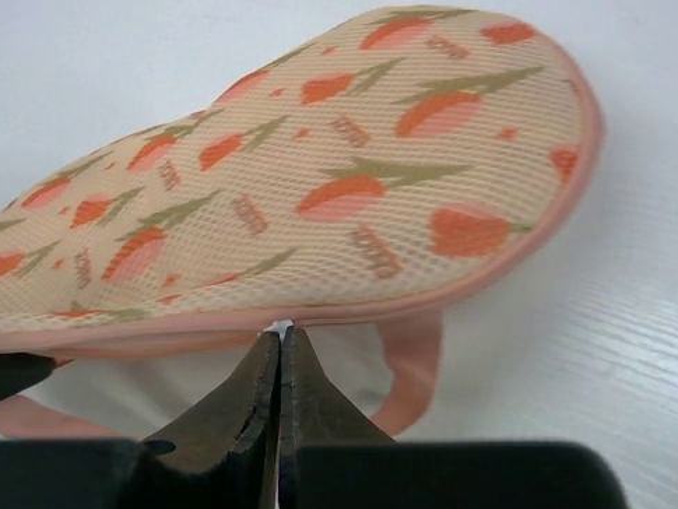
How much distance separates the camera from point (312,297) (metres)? 0.158 m
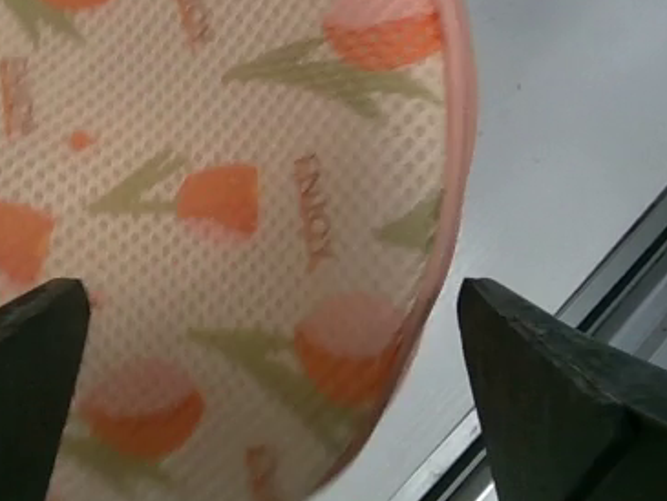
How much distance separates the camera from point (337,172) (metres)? 0.148 m
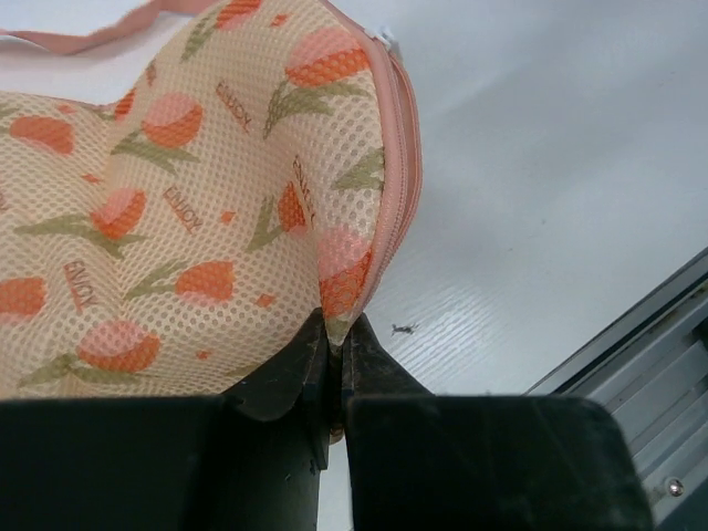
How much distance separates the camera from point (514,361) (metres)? 0.253 m
